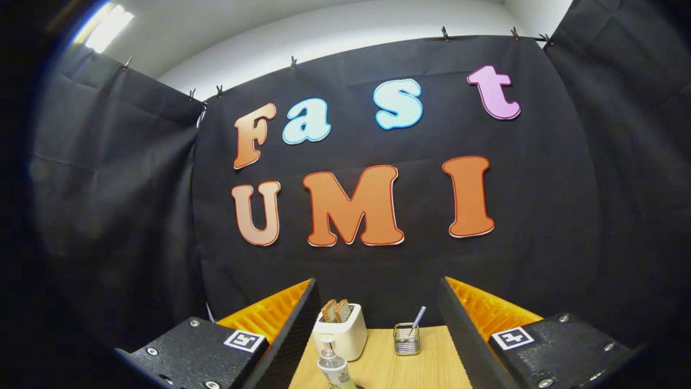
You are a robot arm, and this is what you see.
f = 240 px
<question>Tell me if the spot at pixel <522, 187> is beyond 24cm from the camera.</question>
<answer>yep</answer>
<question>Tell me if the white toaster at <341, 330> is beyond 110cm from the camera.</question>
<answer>nope</answer>
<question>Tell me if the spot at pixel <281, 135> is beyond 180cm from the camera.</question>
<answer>nope</answer>
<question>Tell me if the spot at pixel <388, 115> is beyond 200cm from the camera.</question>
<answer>nope</answer>
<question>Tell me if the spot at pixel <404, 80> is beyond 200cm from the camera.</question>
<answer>nope</answer>
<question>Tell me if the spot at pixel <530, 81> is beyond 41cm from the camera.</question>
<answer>yep</answer>
